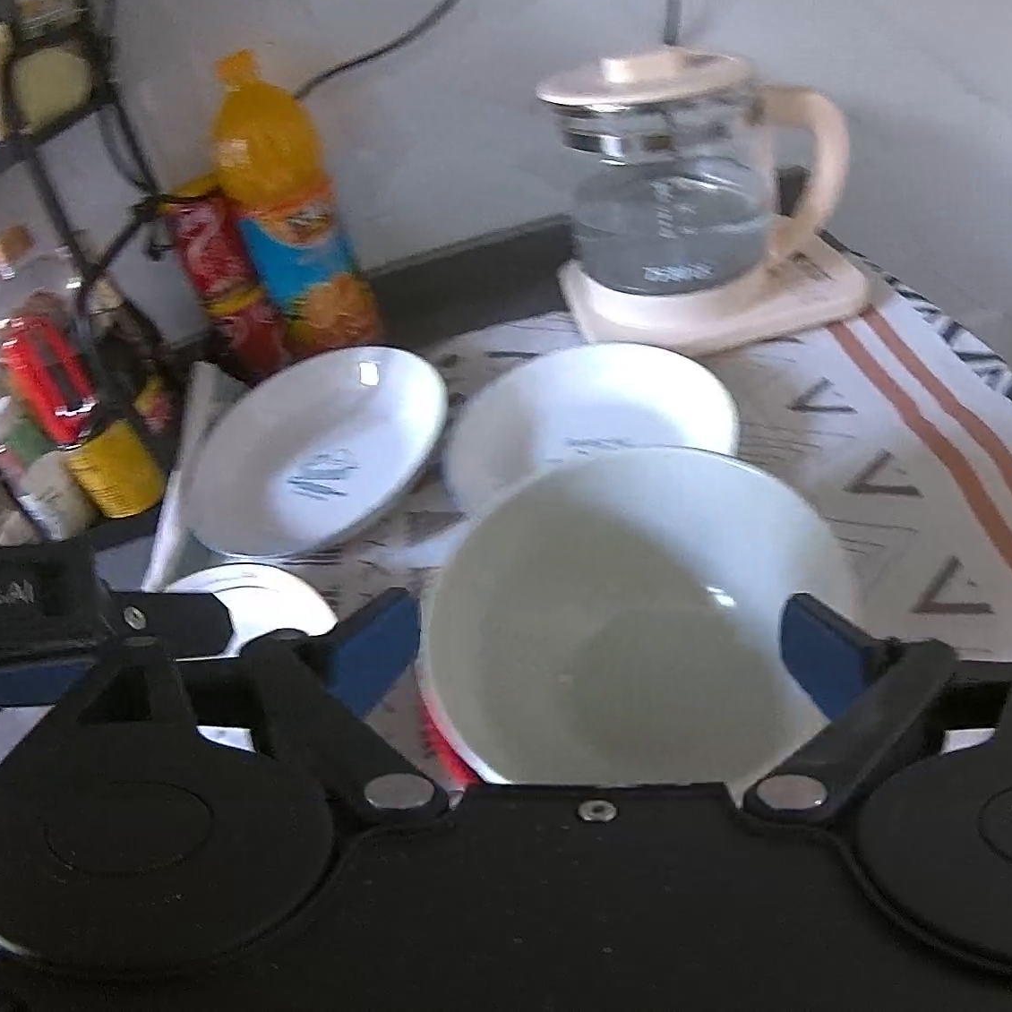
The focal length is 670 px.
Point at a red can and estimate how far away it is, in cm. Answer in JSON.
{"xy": [207, 237], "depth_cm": 45.9}
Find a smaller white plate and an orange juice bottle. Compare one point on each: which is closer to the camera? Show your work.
Smaller white plate: pixel (589, 399), depth ≈ 45.5 cm
Orange juice bottle: pixel (266, 141), depth ≈ 40.8 cm
Comparison: 40.8 < 45.5
Closer to the camera: orange juice bottle
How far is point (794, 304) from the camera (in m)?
0.479
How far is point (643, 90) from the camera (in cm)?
36.9
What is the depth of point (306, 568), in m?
0.394
